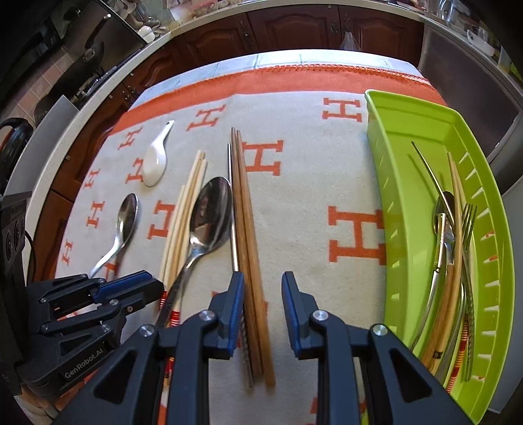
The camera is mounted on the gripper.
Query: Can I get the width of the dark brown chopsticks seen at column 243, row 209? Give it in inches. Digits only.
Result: 0.6
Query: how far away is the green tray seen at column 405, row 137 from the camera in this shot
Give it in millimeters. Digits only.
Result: 155
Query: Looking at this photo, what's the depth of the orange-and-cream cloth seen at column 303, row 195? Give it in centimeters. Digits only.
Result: 16.0
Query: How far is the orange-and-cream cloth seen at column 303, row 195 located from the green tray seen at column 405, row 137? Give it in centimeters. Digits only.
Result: 13.5
